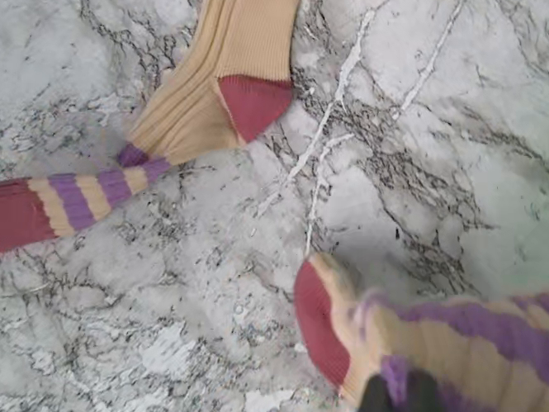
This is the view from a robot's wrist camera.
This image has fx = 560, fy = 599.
Question: is the surface at <69, 43> closer than 70cm to the camera
Reply YES or NO.
Answer: YES

Question: Which one's nearer, the surface at <415, 364> or the surface at <109, 6>? Answer in a sentence.
Answer: Of the surface at <415, 364> and the surface at <109, 6>, the shallower in depth is the surface at <415, 364>.

Question: Give me the range from the camera to the surface at <167, 86>. Measure in centimetres. Answer in a sentence.
Answer: The surface at <167, 86> has a depth from the camera of 38.6cm.

Question: i need the depth for the surface at <111, 201>
Measure in centimetres. Answer in a sentence.
Answer: The surface at <111, 201> has a depth from the camera of 34.6cm.

Question: Distance from camera to the surface at <122, 234>: does it exceed 26cm? Reply YES or NO.
Answer: YES

Question: How far from the surface at <69, 43> is the surface at <122, 234> (centimetres)? Answer in a sentence.
Answer: The surface at <69, 43> lies at a distance from the surface at <122, 234> of about 14.2cm.

